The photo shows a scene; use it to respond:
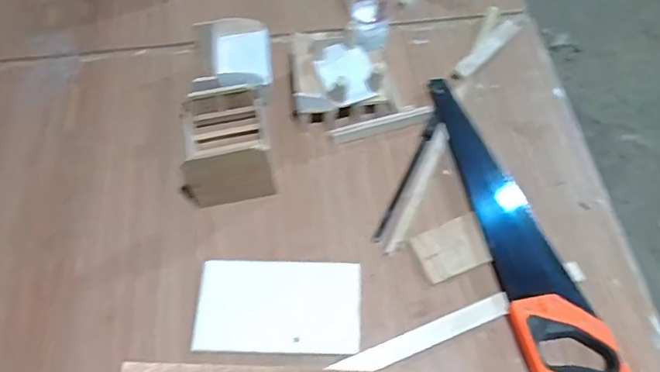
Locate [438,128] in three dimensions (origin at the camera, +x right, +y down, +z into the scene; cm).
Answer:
(17.1, -9.1, 85.5)

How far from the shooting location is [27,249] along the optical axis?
78.2 cm

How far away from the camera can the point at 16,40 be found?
1.001 metres

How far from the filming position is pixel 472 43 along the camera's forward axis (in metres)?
0.932

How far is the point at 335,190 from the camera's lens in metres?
0.816

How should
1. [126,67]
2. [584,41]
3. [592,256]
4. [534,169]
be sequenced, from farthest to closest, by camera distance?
[584,41] > [126,67] > [534,169] > [592,256]

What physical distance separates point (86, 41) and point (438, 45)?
25.42 inches

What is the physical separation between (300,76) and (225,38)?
5.55 inches

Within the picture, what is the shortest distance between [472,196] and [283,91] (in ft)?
1.128

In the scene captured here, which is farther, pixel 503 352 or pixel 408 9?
pixel 408 9

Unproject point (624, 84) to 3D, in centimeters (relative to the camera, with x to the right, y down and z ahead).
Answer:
(98.8, -33.9, 182.3)

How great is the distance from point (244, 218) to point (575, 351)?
47.8 centimetres

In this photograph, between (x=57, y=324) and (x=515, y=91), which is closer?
(x=57, y=324)

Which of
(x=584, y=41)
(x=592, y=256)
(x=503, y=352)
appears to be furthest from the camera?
(x=584, y=41)

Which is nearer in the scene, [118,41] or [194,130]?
[194,130]

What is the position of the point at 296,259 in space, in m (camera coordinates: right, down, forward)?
(-0.048, 0.104, 0.770)

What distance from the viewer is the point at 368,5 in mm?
895

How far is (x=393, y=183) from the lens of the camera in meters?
0.814

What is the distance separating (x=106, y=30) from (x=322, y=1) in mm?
411

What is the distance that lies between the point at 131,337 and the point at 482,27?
749 millimetres

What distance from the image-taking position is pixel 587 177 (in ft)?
2.678

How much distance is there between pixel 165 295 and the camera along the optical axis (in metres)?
0.739

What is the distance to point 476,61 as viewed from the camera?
0.910m
